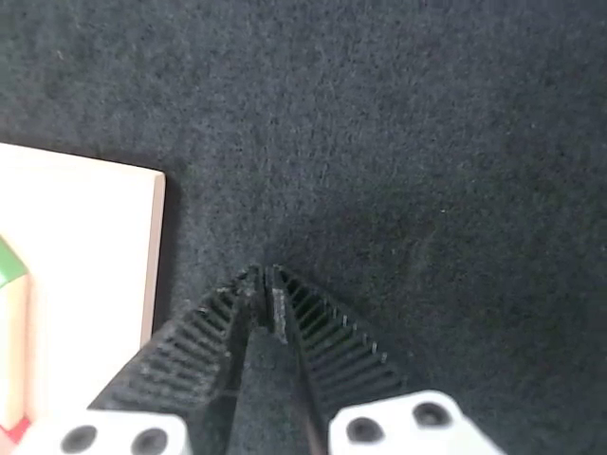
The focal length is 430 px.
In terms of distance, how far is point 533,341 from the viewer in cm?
12.5

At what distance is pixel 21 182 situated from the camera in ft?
0.388

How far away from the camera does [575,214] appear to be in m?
0.117

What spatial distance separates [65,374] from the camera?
130 millimetres

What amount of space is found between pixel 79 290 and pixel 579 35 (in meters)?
0.150

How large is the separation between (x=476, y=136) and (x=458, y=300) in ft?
0.150

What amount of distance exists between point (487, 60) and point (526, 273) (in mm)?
59

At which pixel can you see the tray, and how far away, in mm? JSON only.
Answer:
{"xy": [86, 218], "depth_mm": 120}

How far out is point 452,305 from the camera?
0.123 metres

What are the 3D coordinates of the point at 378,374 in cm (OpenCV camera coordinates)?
(1.6, 3.1, 8.5)

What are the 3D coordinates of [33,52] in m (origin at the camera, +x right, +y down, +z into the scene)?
(-0.070, -0.044, 0.114)

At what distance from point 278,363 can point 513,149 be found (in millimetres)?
90

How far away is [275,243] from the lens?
0.122 meters

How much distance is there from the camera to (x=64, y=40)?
0.370 feet

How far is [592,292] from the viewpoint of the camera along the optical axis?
121 mm
